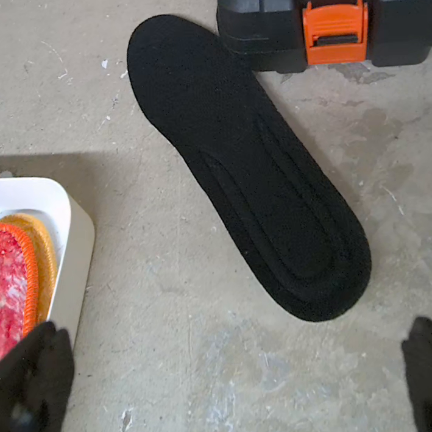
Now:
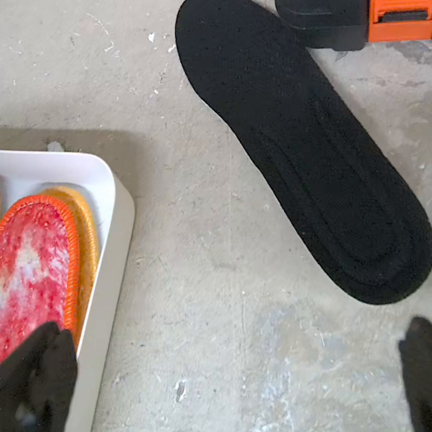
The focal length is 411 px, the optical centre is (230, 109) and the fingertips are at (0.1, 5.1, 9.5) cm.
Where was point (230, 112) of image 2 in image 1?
[178, 136]
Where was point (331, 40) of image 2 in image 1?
[275, 63]
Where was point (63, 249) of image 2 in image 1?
[21, 276]
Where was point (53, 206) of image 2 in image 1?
[10, 234]
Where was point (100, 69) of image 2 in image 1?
[53, 96]
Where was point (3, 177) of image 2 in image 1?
out of view
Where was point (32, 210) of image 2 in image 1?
out of view
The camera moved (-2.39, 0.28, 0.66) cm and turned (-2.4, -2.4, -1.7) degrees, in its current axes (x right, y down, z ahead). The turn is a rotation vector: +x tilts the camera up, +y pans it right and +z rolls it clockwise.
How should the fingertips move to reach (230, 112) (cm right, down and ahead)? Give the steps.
Same point in image 1: (178, 136)
Lens distortion: small
Without the rotation = (178, 136) rotated by (2.4, 2.4, 1.7) degrees = (195, 117)
Shift in x = 195 - 230 = -35 px
Pixels from centre = 195 - 230 = -35 px
Depth = (focal length * move right - pixels from centre * move ahead) / shift = (411 * (-2.39) - (-35) * 0.66) / (-35) = (-982.29 - (-23.1)) / (-35) = -959.19 / (-35) = 27.4 cm
Right of the camera = (x - centre x) * depth / focal length = (230 - 230) * 27.4 / 411 = 0.0 cm
Down from the camera = (y - centre y) * depth / focal length = (112 - 109) * 27.4 / 411 = 0.2 cm
Offset = (right, down, depth) - fingertips = (0.0, 0.2, 27.4) - (0.1, 5.1, 9.5) = (-0.1, -4.9, 17.9) cm
Between the fingers? no
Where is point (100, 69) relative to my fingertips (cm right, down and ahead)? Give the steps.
Same point in image 1: (53, 96)
Lens distortion: small
Without the rotation = (53, 96) rotated by (2.4, 2.4, 1.7) degrees = (73, 74)
Shift in x = 73 - 100 = -27 px
Pixels from centre = 73 - 230 = -157 px
Depth = (focal length * move right - pixels from centre * move ahead) / shift = (411 * (-2.39) - (-157) * 0.66) / (-27) = (-982.29 - (-103.62)) / (-27) = -878.67 / (-27) = 32.5 cm
Right of the camera ~ -10.3 cm
Down from the camera ~ -3.0 cm
Offset = (right, down, depth) - fingertips = (-10.3, -3.0, 32.5) - (0.1, 5.1, 9.5) = (-10.4, -8.1, 23.0) cm
Between the fingers? no
